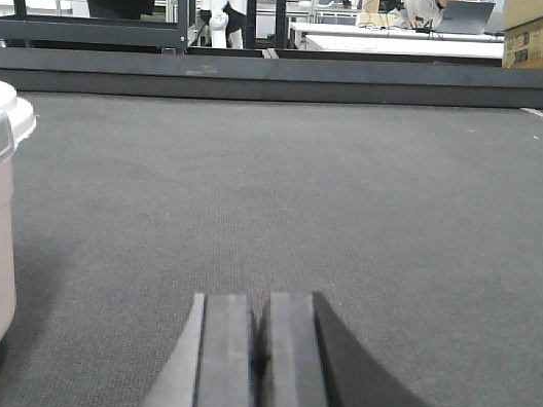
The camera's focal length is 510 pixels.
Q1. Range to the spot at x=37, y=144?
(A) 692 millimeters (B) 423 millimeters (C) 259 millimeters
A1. (A)

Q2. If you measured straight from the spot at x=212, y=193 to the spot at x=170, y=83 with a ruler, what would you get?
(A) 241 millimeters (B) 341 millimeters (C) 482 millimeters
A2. (C)

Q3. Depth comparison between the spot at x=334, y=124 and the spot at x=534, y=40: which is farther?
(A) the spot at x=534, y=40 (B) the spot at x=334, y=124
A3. (A)

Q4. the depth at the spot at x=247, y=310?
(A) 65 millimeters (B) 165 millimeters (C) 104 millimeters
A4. (C)

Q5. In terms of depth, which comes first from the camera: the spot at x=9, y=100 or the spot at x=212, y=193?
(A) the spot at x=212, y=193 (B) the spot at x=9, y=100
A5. (B)

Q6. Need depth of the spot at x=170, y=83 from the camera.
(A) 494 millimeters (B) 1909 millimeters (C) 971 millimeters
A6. (C)

